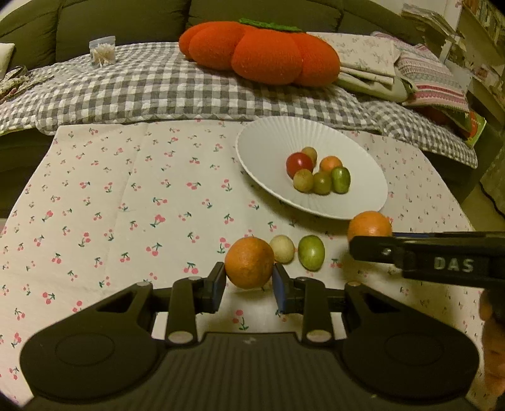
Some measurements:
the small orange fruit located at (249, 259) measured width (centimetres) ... 3.1
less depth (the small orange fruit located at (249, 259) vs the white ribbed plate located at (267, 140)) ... small orange fruit
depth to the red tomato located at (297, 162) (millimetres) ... 292
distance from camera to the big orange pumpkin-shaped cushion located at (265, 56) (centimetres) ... 33.7
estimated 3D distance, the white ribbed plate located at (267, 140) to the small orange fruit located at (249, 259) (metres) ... 0.226
